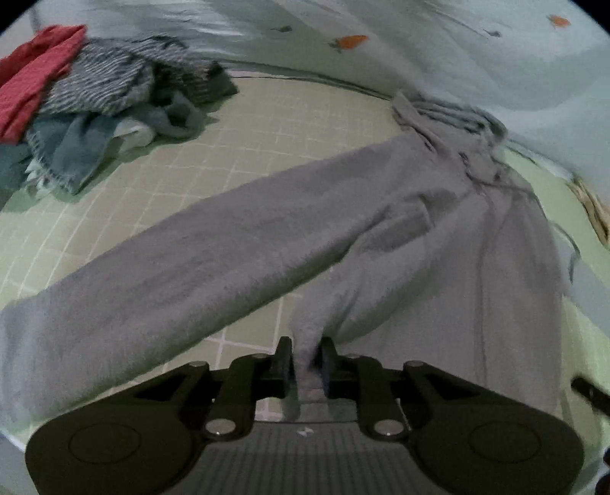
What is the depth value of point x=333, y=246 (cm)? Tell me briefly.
Measured from the camera, point x=333, y=246 is 23.7 centimetres away.
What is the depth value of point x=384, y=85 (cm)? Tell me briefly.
Measured from the camera, point x=384, y=85 is 44.7 centimetres away.
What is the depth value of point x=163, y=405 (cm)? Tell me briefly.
Measured from the camera, point x=163, y=405 is 6.3 centimetres away.
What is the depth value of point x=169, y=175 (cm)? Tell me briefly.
Measured from the camera, point x=169, y=175 is 27.6 centimetres away.
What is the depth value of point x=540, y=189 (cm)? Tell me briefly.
Measured from the camera, point x=540, y=189 is 43.0 centimetres away.
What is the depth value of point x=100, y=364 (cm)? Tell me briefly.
Measured from the camera, point x=100, y=364 is 16.4 centimetres away.
